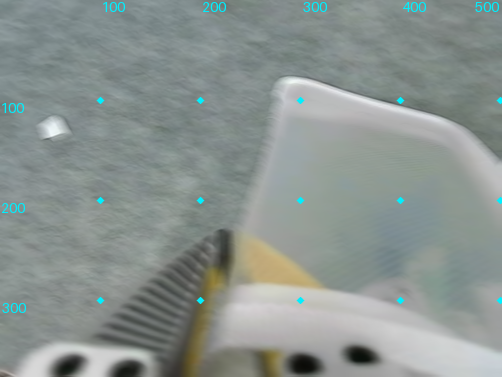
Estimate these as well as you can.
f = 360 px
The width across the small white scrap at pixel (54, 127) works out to 15 mm.
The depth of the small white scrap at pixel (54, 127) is 230 mm.
